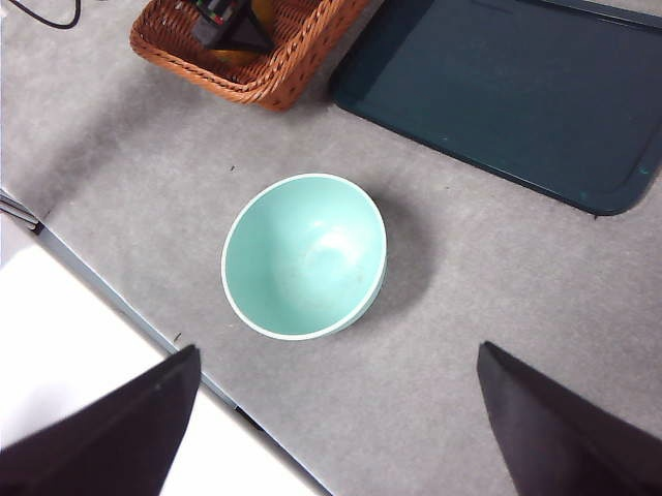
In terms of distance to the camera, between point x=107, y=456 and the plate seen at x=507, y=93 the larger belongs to the plate seen at x=507, y=93.
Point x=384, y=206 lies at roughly 375 mm from the camera.
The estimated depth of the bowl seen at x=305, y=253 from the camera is 376 mm.
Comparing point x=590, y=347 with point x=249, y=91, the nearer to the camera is point x=590, y=347.
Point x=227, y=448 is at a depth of 342 mm.
